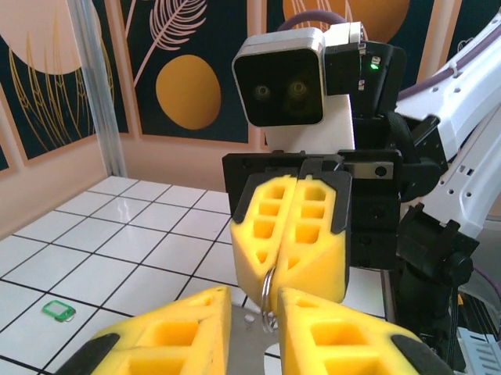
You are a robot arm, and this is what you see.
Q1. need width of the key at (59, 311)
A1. 2.5 centimetres

